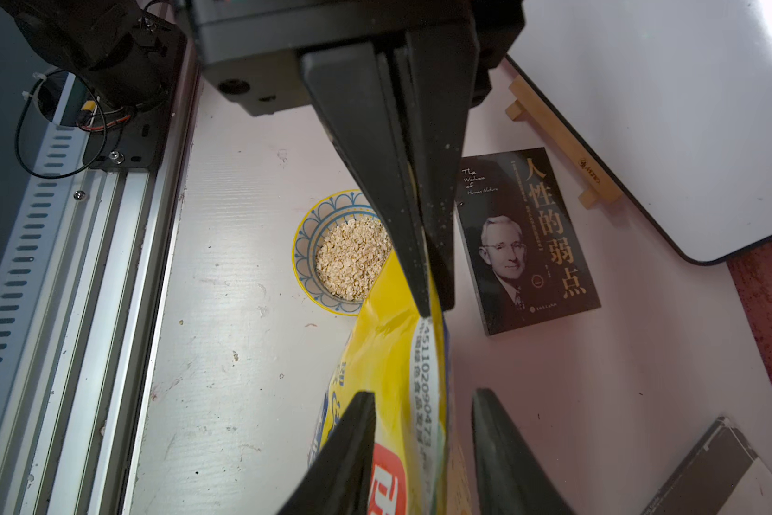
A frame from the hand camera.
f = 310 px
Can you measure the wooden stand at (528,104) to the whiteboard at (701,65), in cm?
17.0 cm

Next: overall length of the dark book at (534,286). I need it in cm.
20.6 cm

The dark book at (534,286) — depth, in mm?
370 mm

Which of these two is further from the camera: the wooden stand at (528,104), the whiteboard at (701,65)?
The wooden stand

